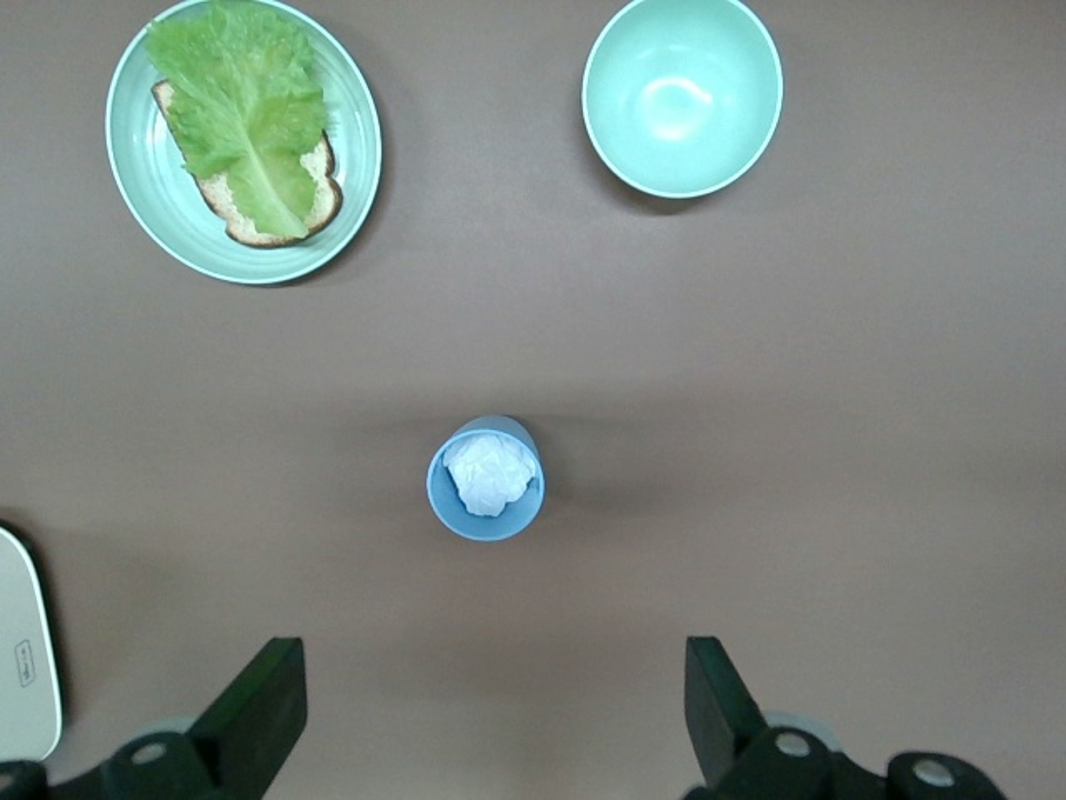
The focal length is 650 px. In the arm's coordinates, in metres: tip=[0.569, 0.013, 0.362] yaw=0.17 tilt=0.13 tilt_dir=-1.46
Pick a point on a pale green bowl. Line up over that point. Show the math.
Pale green bowl: at (683, 90)
Going straight down, the gripper lands at: (529, 383)
Error right in the picture ≈ 0.116 m
Error up in the picture ≈ 0.217 m
Picture right, in the arm's axes = (cos(yaw), sin(yaw)) = (cos(0.17), sin(0.17)) = (0.986, 0.169)
Picture up, in the arm's axes = (-sin(yaw), cos(yaw)) = (-0.169, 0.986)
Move = error right × picture right + error up × picture up = 0.116 × (0.986, 0.169) + 0.217 × (-0.169, 0.986) = (0.078, 0.234) m
New position = tip + move = (0.569, 0.013) + (0.078, 0.234) = (0.647, 0.247) m
Length of the move = √(0.078² + 0.234²) = 0.247 m
Lined up before the move (within 0.02 m)? 0.247 ≥ 0.02, so no
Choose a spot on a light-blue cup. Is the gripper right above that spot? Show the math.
Light-blue cup: at (483, 529)
Going straight down, the gripper lands at: (529, 383)
Error right in the picture ≈ -0.032 m
Error up in the picture ≈ -0.087 m
Picture right, in the arm's axes = (cos(yaw), sin(yaw)) = (cos(0.17), sin(0.17)) = (0.986, 0.169)
Picture up, in the arm's axes = (-sin(yaw), cos(yaw)) = (-0.169, 0.986)
Move = error right × picture right + error up × picture up = -0.032 × (0.986, 0.169) + (-0.087) × (-0.169, 0.986) = (-0.017, -0.091) m
New position = tip + move = (0.569, 0.013) + (-0.017, -0.091) = (0.552, -0.078) m
Length of the move = √((-0.017)² + (-0.091)²) = 0.093 m
Lined up (within 0.02 m)? 0.093 ≥ 0.02, so no
